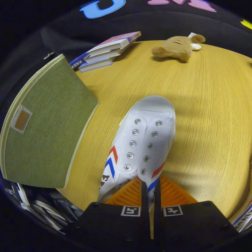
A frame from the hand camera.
depth reading for the books seen at (107, 54) ... 343 millimetres
pixel (96, 77) depth from viewpoint ... 375 millimetres
Distance (the books seen at (107, 54), pixel (149, 156)) ... 418 millimetres
depth order pixel (163, 193) vs pixel (149, 156) - farther ... pixel (149, 156)
pixel (226, 116)–pixel (96, 77) distance ... 414 millimetres
